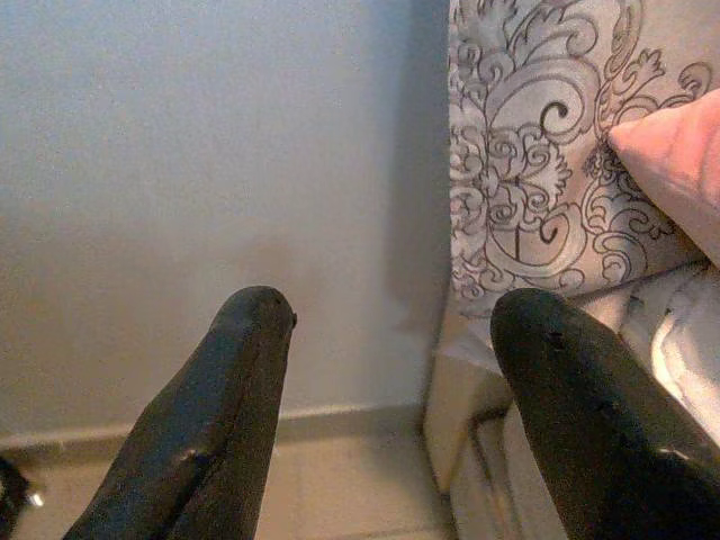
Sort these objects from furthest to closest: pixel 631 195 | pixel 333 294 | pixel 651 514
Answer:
pixel 333 294
pixel 631 195
pixel 651 514

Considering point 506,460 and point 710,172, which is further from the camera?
point 506,460

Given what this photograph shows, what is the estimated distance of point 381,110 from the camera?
469 millimetres

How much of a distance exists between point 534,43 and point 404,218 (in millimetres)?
284

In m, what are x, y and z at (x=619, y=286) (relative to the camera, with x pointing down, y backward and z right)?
(0.013, -0.351, 0.201)

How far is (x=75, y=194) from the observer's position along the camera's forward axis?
1.634 ft

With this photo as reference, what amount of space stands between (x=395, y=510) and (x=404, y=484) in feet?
0.14

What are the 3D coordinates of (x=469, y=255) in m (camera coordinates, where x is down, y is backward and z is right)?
(-0.010, -0.367, 0.089)

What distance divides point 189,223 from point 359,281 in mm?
230

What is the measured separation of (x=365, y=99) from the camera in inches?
18.09

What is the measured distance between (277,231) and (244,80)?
17.9 cm

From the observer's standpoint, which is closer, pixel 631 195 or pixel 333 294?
pixel 631 195

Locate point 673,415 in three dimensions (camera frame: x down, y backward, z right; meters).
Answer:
(0.020, -0.062, 0.043)

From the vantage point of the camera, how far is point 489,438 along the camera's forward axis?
604 mm

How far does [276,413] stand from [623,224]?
32.9 cm

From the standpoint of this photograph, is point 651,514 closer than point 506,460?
Yes

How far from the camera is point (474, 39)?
30.9cm

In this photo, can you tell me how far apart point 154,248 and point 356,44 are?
0.33m

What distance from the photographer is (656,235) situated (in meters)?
0.33

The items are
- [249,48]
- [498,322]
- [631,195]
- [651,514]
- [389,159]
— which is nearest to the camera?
[651,514]

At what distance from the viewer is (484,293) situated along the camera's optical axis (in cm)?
37.7

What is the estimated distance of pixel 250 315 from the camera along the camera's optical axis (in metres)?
0.08

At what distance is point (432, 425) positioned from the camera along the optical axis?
804mm
